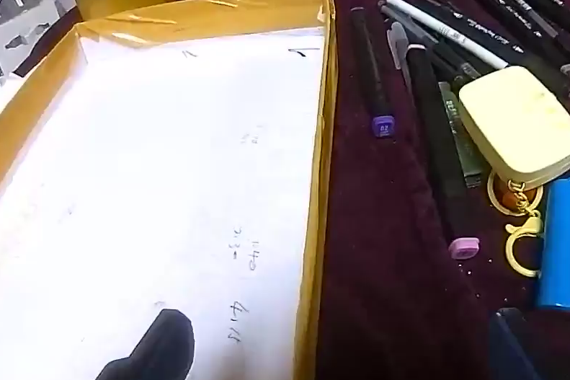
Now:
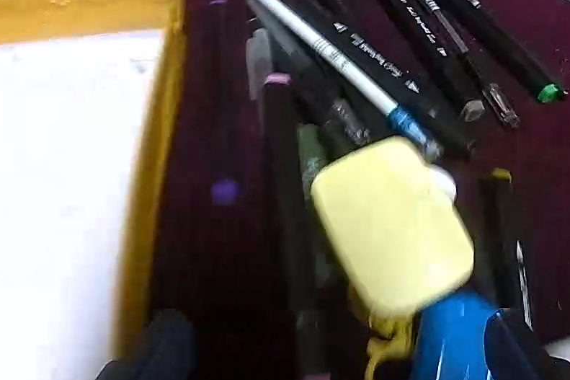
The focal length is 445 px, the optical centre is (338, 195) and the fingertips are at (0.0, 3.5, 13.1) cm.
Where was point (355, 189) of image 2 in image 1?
[489, 95]
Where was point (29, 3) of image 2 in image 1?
[196, 7]
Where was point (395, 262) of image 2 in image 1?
[524, 140]
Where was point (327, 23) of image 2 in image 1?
[447, 14]
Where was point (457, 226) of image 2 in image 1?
[569, 117]
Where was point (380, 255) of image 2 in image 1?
[512, 136]
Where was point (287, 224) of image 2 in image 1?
[435, 141]
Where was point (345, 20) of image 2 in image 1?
[460, 13]
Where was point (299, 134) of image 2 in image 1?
[438, 85]
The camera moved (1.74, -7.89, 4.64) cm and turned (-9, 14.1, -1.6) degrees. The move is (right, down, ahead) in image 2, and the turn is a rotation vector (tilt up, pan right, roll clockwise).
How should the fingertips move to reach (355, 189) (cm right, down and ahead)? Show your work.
In image 1: (489, 95)
Lens distortion: small
Without the rotation = (489, 95) rotated by (9, -14.1, 1.6) degrees = (382, 28)
Disparity in y = 28 - 189 = -161 px
Pixels from centre = 28 - 195 = -167 px
Depth = (focal length × move down - pixels from centre × move ahead) / disparity = (445 × (-7.89) - (-167) × 4.64) / (-161) = (-3511.05 - (-774.88)) / (-161) = -2736.17 / (-161) = 17.0 cm
Right of the camera = (x - centre x) × depth / focal length = (355 - 338) × 17.0 / 445 = 0.6 cm
Down from the camera = (y - centre y) × depth / focal length = (189 - 195) × 17.0 / 445 = -0.2 cm
Offset = (right, down, depth) - fingertips = (0.6, -0.2, 17.0) - (0.0, 3.5, 13.1) = (0.6, -3.7, 3.9) cm
Between the fingers? no
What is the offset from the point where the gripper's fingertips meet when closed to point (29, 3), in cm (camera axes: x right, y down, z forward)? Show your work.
In image 1: (196, 7)
Lens distortion: too large to triangulate
Estimated depth ≈ 20.6 cm
Right of the camera ≈ -19.0 cm
Down from the camera ≈ -11.8 cm
Offset = (right, down, depth) - fingertips = (-19.0, -11.8, 20.6) - (0.0, 3.5, 13.1) = (-19.0, -15.3, 7.5) cm
Between the fingers? no
